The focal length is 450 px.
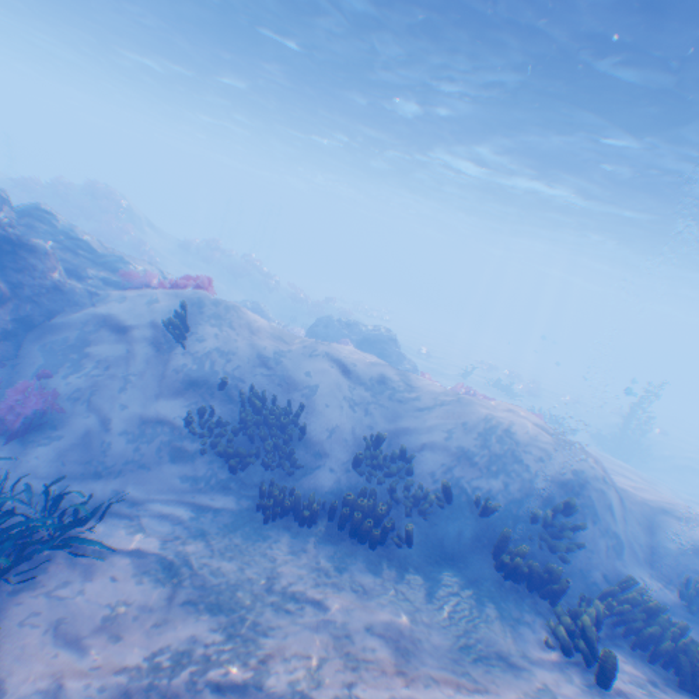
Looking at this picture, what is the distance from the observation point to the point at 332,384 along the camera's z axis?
1129 centimetres

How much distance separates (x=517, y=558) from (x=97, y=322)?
10.7 m

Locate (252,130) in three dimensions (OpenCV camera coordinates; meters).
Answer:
(-8.90, -19.68, 41.21)

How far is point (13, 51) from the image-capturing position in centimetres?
4176

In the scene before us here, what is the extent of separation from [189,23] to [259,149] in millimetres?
31256

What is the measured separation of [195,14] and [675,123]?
18842 millimetres

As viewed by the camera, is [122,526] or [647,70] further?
[647,70]

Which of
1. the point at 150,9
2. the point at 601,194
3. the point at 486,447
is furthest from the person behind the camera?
the point at 601,194

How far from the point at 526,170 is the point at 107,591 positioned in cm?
2698

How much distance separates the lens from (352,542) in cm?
828

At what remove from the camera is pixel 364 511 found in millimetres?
8461

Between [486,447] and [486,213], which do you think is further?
[486,213]

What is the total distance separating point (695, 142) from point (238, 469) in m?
18.3

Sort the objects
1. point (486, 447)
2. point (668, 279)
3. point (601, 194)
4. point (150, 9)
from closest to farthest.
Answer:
1. point (486, 447)
2. point (150, 9)
3. point (601, 194)
4. point (668, 279)

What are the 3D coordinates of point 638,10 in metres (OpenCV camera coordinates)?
(6.51, -7.65, 10.86)

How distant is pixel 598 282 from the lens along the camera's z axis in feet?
224

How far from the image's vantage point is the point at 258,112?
109 ft

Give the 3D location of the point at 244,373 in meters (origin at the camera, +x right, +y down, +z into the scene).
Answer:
(-2.65, 0.63, 11.06)

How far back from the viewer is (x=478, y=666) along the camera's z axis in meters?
5.96

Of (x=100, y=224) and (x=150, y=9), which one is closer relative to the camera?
(x=150, y=9)

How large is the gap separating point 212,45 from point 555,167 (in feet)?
59.3

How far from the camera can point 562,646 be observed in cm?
669

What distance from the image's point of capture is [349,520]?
29.0 feet
